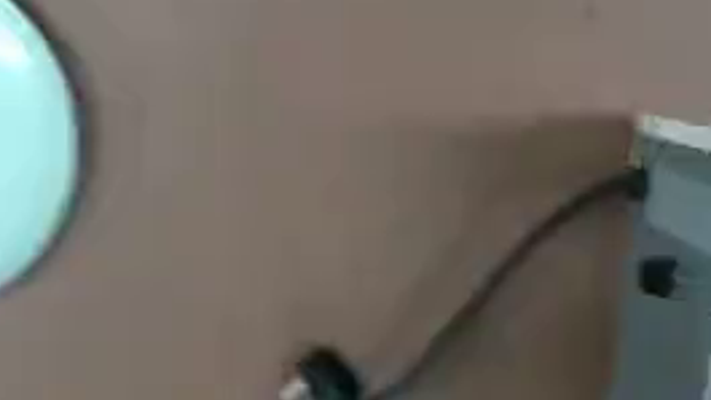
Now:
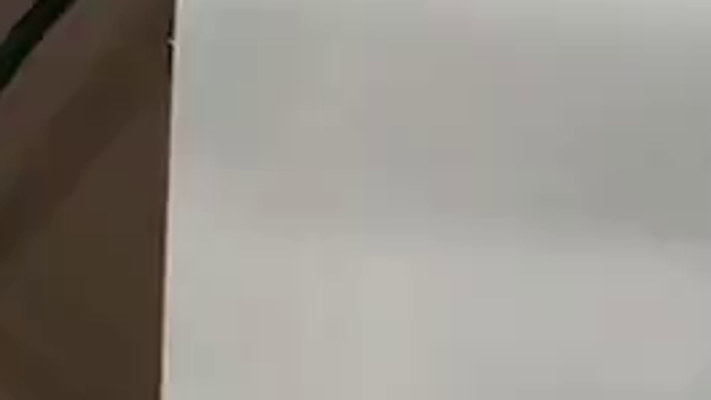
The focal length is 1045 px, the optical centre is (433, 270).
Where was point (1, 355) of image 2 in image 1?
out of view
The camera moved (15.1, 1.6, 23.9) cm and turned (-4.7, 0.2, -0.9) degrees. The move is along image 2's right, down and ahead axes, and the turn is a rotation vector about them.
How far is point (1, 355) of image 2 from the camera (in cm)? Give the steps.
In image 1: out of view, so can't triangulate
Depth by eye ≈ 35.9 cm
